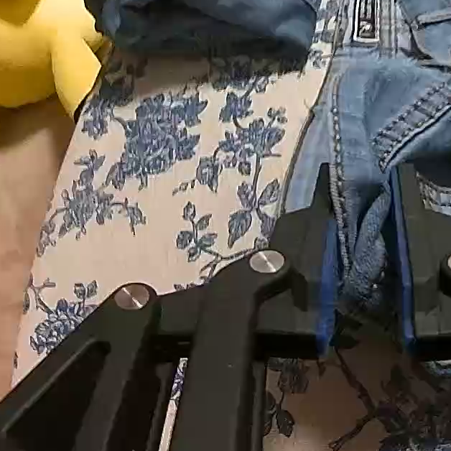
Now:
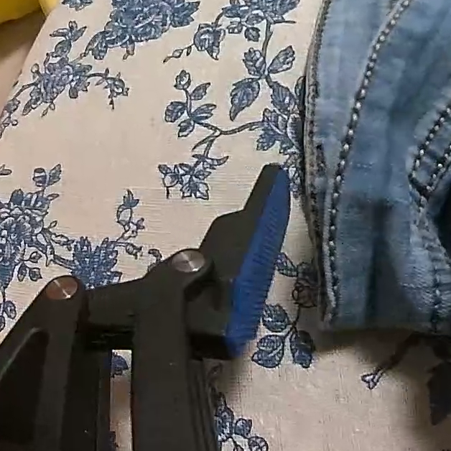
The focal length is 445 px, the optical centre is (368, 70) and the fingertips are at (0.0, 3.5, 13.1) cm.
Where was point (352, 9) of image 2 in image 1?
[324, 144]
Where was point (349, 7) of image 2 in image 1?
[321, 141]
